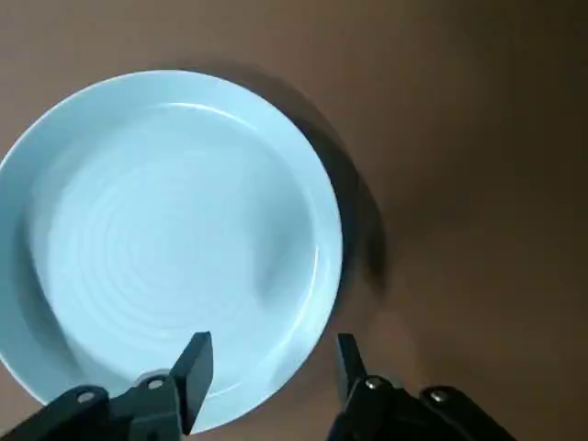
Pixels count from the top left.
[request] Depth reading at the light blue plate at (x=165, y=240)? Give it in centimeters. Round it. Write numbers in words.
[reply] nineteen centimetres
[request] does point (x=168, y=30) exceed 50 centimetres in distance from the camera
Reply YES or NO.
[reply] NO
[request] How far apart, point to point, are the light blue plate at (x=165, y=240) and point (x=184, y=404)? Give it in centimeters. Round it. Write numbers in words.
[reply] ten centimetres
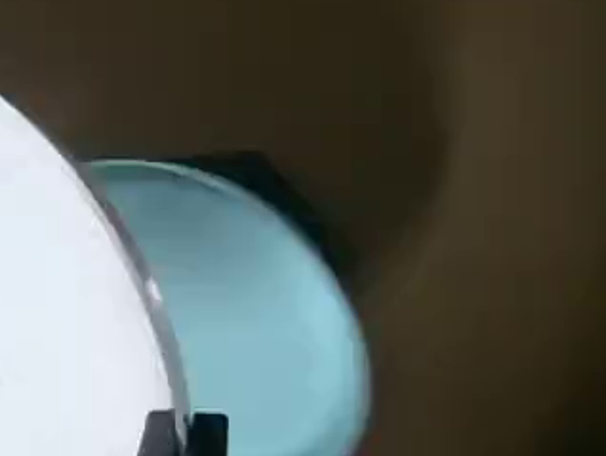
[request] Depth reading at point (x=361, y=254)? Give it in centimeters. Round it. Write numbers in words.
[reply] forty-five centimetres
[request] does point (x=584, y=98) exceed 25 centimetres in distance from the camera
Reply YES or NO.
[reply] YES
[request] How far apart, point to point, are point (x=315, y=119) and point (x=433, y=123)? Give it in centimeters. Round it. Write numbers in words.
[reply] seven centimetres
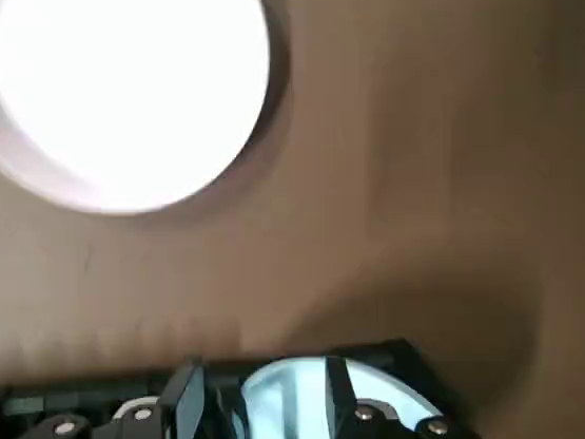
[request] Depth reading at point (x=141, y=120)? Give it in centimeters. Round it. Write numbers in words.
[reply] twenty-six centimetres
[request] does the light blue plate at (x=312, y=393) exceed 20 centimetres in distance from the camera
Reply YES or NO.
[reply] YES
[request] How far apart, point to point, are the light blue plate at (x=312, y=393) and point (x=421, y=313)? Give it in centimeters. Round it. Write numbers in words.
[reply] eleven centimetres
